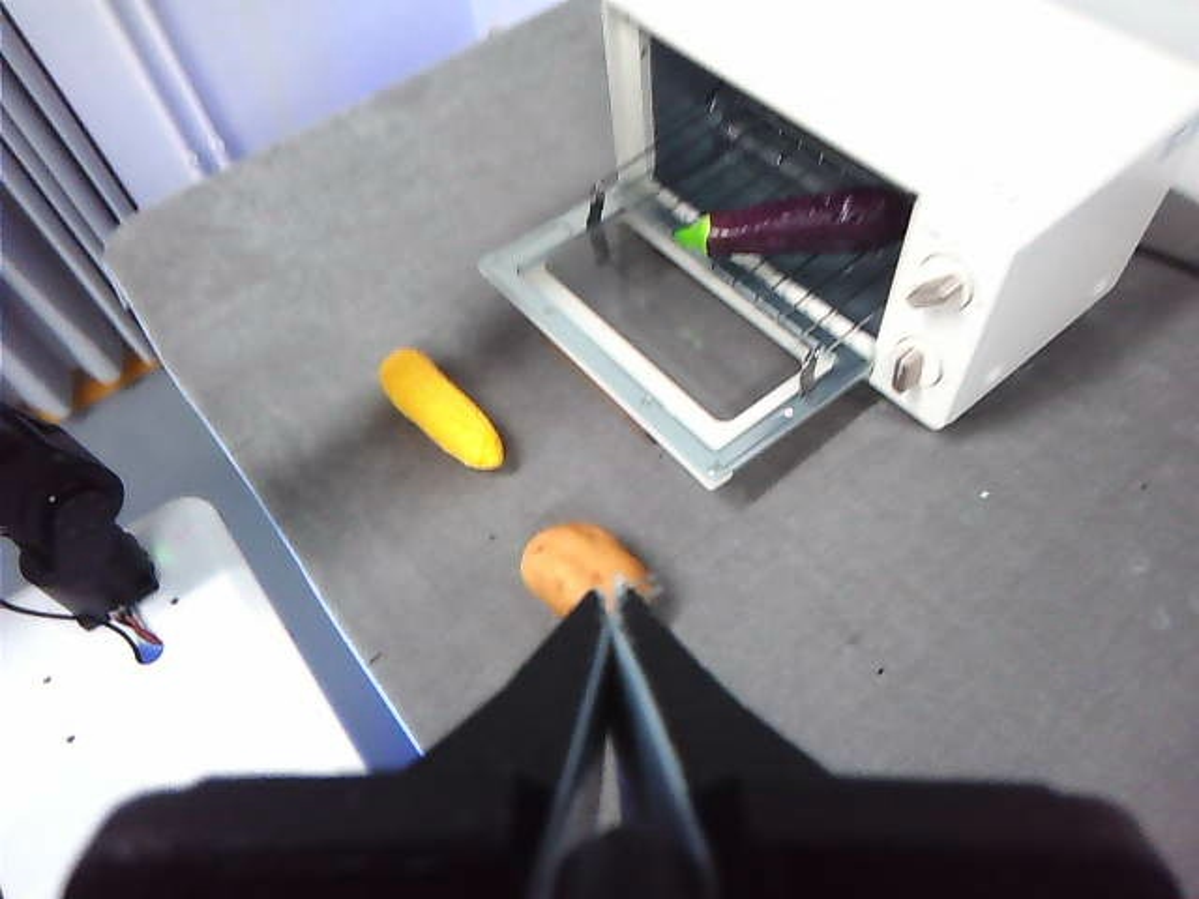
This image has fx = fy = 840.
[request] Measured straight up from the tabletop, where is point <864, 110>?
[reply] approximately 20 centimeters
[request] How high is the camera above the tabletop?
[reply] approximately 54 centimeters
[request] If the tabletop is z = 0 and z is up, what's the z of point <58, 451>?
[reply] approximately 13 centimeters
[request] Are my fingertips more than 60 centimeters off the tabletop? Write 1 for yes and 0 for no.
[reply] 0
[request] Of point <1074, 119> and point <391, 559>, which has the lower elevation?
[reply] point <391, 559>
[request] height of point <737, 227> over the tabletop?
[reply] approximately 11 centimeters
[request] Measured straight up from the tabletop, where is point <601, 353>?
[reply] approximately 4 centimeters
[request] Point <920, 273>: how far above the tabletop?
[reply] approximately 15 centimeters
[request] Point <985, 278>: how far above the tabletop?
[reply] approximately 17 centimeters
